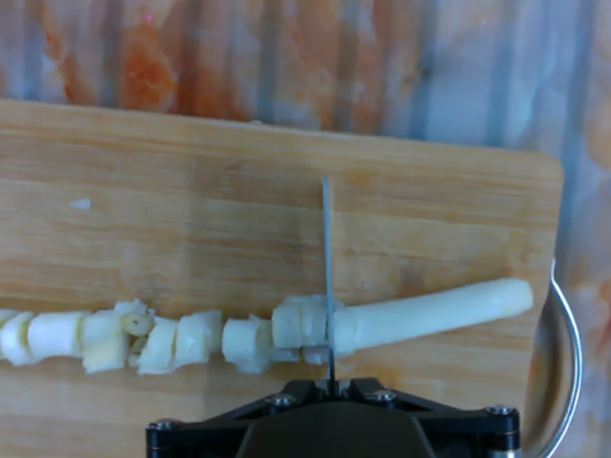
**How far apart are pixel (558, 263) and pixel (19, 330) in real space, point to point? Tell me briefly.**
About 10.8 in apart.

**How far apart, point to point, are pixel (220, 392) and pixel (255, 276)? Tell me briefly.**
Straight line: 2.5 in.

**Compute the norm of the vector from pixel (547, 271) to pixel (55, 46). Tell me briefly.**
Around 10.9 in, point to point.

**Estimate the distance from the camera to pixel (547, 271). Tell me briefly.**
Estimated at 11.3 in.

**Estimate the distance from the camera to pixel (55, 46). Tell me briefly.**
The camera is 12.0 in from pixel (55, 46).

**Estimate how far from the lens pixel (41, 43) is. Tell me briefly.**
Looks like 12.0 in.

**Give me the depth of pixel (19, 330). Tell me briefly.**
It's 11.1 in away.

